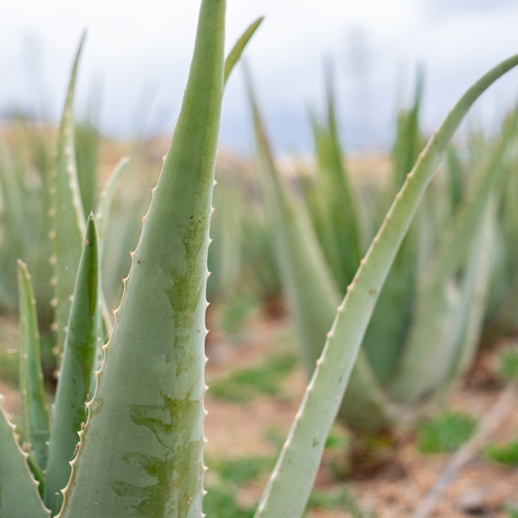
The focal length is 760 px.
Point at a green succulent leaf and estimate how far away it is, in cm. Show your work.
Pixel: (311, 287)
Edges: (247, 80), (369, 427)
Size in the image = √((369 − 247)² + (427 − 80)²) = 368 px
Real size ≈ 50.0 cm
Distance = focal length × real size / size in the image = 760 × 50.0 / 368 = 103.3 cm
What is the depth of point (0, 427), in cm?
75.1
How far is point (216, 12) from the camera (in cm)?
69.9
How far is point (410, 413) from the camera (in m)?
1.188
